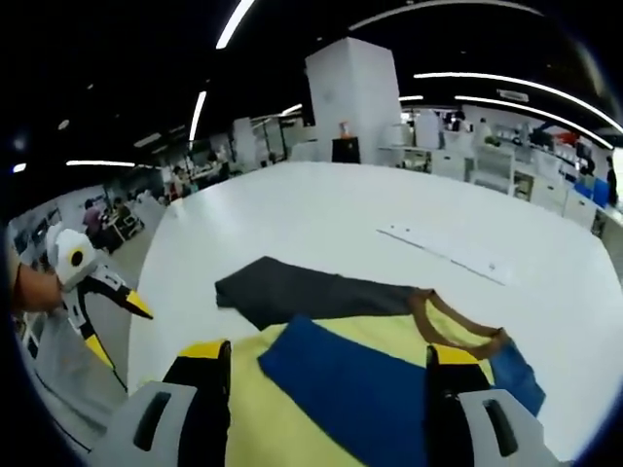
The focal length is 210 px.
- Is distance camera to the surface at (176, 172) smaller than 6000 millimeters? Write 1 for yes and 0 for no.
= 1
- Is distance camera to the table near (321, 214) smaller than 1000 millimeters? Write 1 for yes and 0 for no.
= 1
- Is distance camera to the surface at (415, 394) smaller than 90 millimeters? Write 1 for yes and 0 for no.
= 0
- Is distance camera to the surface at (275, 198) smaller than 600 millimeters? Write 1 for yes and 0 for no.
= 0
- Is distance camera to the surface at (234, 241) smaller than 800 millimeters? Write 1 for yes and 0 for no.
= 1
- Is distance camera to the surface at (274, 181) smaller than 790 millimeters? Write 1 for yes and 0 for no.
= 0
